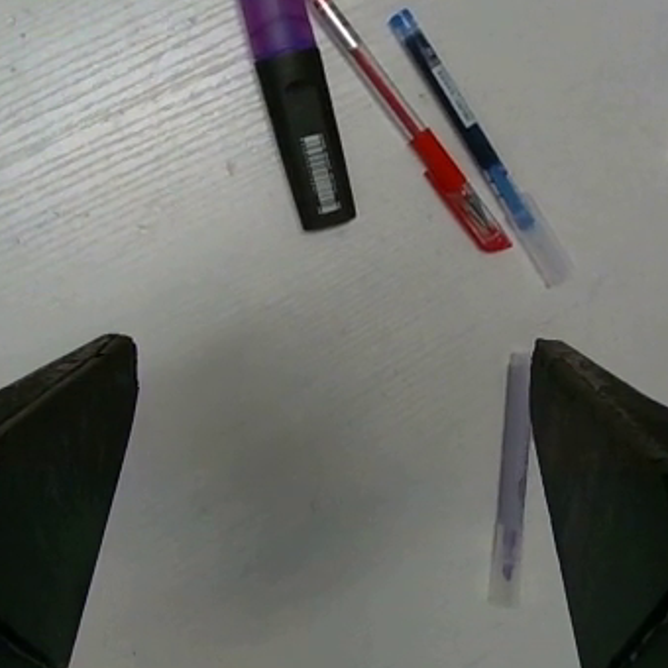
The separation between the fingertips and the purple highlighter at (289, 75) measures 19.1 cm.
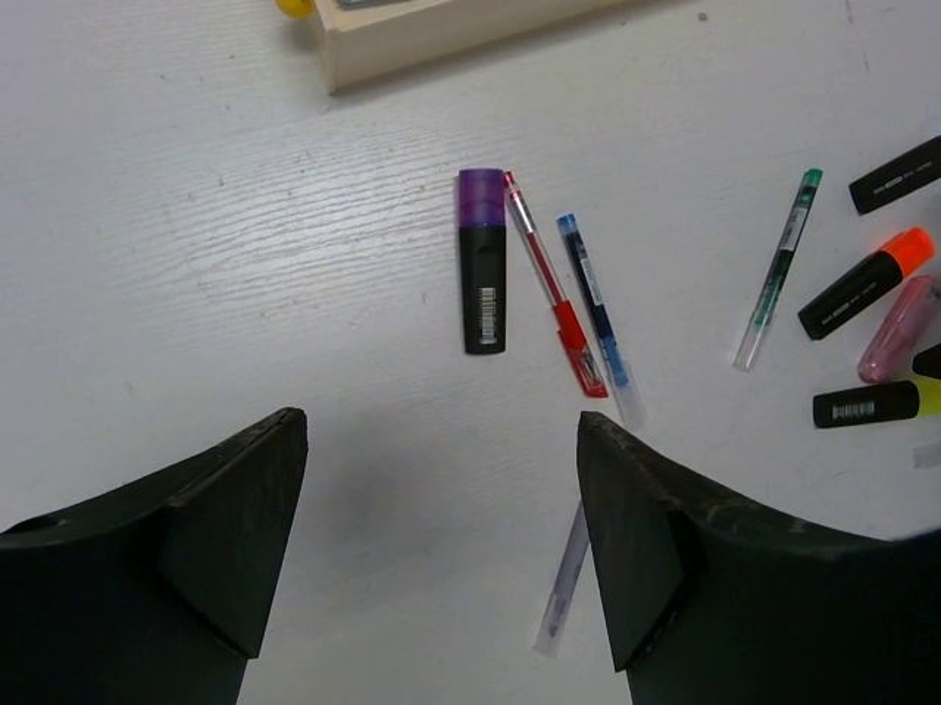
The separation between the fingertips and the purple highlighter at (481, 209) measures 20.2 cm.
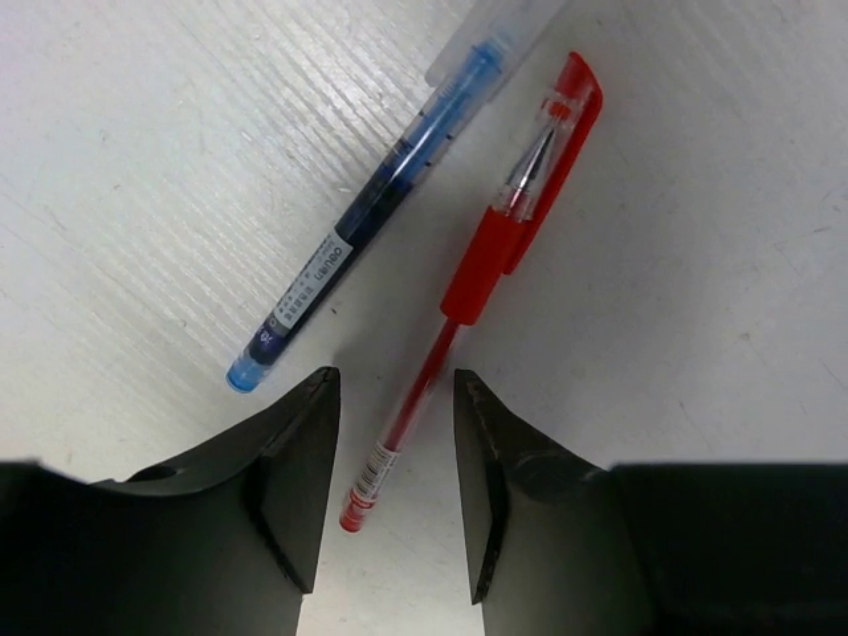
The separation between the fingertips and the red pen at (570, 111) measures 8.3 cm.
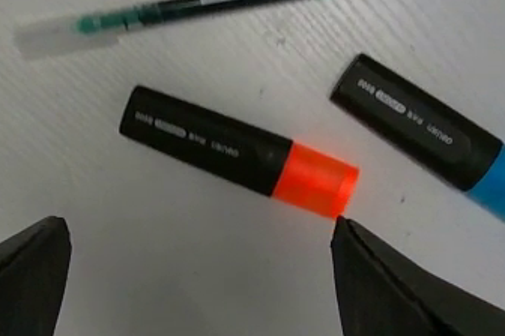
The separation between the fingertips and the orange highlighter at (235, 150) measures 10.8 cm.
